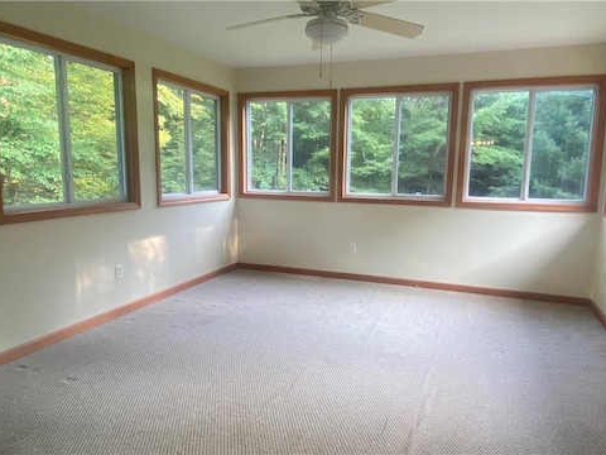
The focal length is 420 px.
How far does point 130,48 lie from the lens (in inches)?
140

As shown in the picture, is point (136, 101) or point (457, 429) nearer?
point (457, 429)

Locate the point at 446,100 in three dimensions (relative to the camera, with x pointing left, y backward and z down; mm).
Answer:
(-1457, -4250, -1288)

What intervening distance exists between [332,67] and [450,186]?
1794 millimetres

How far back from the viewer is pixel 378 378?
2.55m

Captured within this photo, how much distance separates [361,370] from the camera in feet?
8.69

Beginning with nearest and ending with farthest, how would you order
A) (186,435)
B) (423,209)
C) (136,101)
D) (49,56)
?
1. (186,435)
2. (49,56)
3. (136,101)
4. (423,209)

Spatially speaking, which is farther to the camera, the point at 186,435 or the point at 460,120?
the point at 460,120

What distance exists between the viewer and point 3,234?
2.73 meters

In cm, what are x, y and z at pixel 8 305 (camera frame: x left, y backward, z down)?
(188, -277, 50)

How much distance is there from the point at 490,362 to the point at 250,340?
1.66 m

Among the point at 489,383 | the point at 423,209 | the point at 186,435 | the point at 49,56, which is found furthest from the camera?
the point at 423,209

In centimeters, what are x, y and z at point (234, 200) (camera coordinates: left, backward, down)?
(84, -521, -33)

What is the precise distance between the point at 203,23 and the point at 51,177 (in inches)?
64.6

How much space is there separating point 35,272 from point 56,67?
1443 mm

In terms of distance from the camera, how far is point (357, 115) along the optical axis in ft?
15.3

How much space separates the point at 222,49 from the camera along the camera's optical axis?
4.17 metres

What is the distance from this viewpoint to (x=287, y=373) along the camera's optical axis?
262 centimetres

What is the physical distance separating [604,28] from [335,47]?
220 centimetres

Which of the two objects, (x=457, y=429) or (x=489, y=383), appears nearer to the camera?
(x=457, y=429)

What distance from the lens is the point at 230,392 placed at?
239 cm

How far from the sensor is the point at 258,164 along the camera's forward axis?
17.1 feet

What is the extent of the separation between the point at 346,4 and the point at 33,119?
219cm
